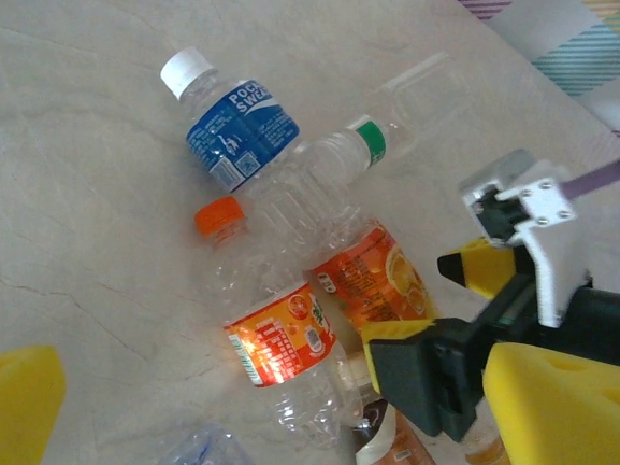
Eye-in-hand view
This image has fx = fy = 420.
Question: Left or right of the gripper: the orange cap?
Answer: Left!

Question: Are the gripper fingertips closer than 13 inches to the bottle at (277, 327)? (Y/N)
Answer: Y.

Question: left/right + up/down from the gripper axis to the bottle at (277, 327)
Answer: Shift 0.2 inches right and 3.6 inches down.

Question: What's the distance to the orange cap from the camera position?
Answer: Roughly 10.4 inches from the viewpoint.

